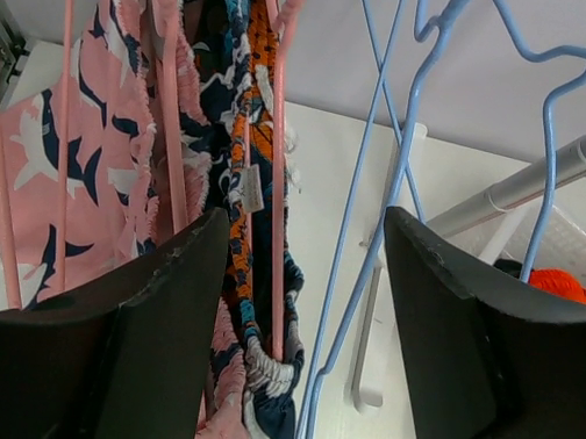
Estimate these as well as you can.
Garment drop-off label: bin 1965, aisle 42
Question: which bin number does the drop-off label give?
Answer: The label gives bin 1965.

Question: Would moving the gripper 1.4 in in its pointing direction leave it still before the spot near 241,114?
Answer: yes

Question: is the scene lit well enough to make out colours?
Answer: Yes, evenly lit

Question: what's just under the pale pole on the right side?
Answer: A bright orange-red item

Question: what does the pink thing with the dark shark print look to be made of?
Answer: Fabric

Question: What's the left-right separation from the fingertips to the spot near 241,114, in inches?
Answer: left: 1.2 in

